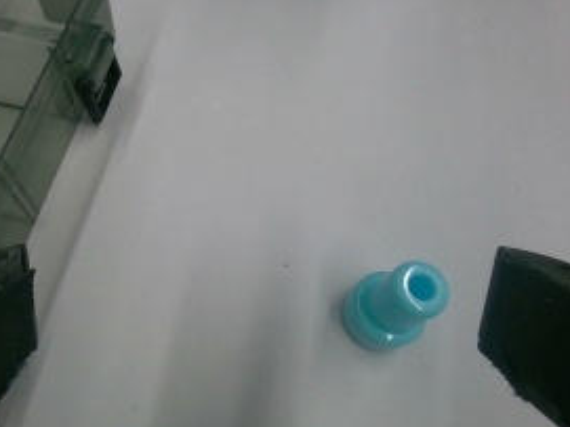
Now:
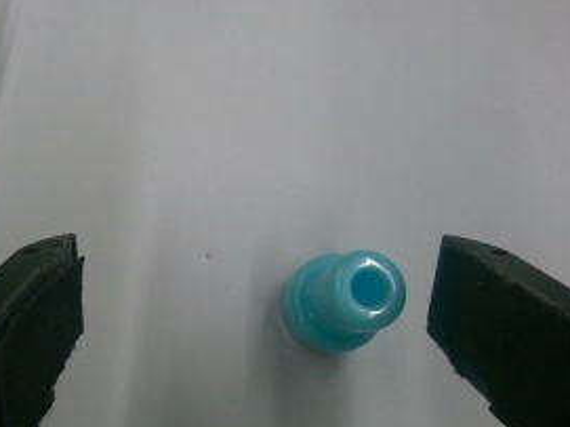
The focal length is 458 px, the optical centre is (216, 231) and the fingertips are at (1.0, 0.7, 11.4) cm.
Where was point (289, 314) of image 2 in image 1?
[348, 316]
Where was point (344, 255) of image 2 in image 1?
[403, 263]
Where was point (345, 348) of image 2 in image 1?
[396, 345]
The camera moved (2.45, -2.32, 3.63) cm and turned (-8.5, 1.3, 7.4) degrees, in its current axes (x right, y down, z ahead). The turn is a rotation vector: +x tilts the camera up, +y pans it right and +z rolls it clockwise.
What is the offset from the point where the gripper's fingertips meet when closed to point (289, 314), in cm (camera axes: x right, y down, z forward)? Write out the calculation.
Same point in image 1: (348, 316)
Lens distortion: small
With the camera's turn undone = (348, 316) rotated by (8.5, -1.3, -7.4) degrees = (340, 230)
Shift in y = 230 − 314 = -84 px
Pixels from centre = 230 − 231 = -1 px
Depth = (focal length × move down − pixels from centre × move ahead) / shift = (458 × (-2.32) − (-1) × 3.63) / (-84) = (-1062.56 − (-3.63)) / (-84) = -1058.93 / (-84) = 12.6 cm
Right of the camera = (x − centre x) × depth / focal length = (289 − 216) × 12.6 / 458 = 2.0 cm
Down from the camera = (y − centre y) × depth / focal length = (314 − 231) × 12.6 / 458 = 2.3 cm
Offset = (right, down, depth) − fingertips = (2.0, 2.3, 12.6) − (1.0, 0.7, 11.4) = (1.0, 1.6, 1.2) cm
Between the fingers? no
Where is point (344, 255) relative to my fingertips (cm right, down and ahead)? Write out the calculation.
Same point in image 1: (403, 263)
Lens distortion: small
With the camera's turn undone = (403, 263) rotated by (8.5, -1.3, -7.4) degrees = (390, 172)
Shift in y = 172 − 255 = -83 px
Pixels from centre = 172 − 231 = -59 px
Depth = (focal length × move down − pixels from centre × move ahead) / shift = (458 × (-2.32) − (-59) × 3.63) / (-83) = (-1062.56 − (-214.17)) / (-83) = -848.39 / (-83) = 10.2 cm
Right of the camera = (x − centre x) × depth / focal length = (344 − 216) × 10.2 / 458 = 2.9 cm
Down from the camera = (y − centre y) × depth / focal length = (255 − 231) × 10.2 / 458 = 0.5 cm
Offset = (right, down, depth) − fingertips = (2.9, 0.5, 10.2) − (1.0, 0.7, 11.4) = (1.9, -0.2, -1.2) cm
Between the fingers? yes
